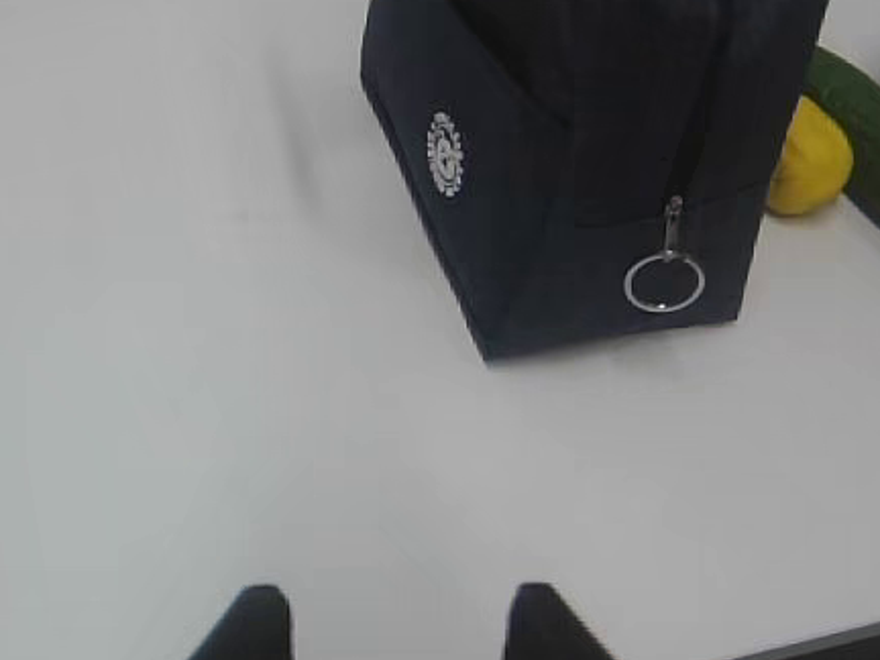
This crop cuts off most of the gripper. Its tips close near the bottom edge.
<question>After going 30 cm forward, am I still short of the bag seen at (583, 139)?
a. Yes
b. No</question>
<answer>b</answer>
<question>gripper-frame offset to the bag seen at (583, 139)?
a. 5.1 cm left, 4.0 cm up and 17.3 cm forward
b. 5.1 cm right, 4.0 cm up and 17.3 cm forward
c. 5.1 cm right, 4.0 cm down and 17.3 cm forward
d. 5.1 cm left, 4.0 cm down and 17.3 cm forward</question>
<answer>b</answer>
